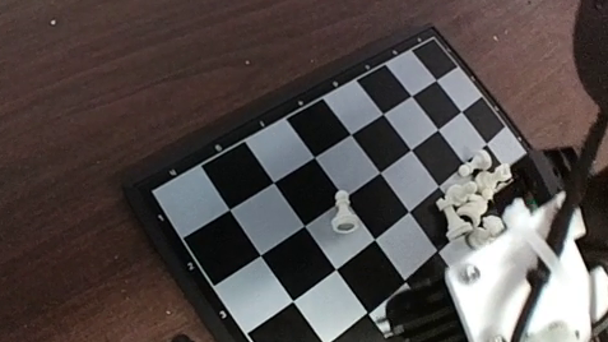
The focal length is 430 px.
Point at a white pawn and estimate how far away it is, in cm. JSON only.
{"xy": [346, 221], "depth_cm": 24.2}
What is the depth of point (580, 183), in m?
0.135
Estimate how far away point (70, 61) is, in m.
0.278
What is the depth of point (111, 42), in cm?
29.2
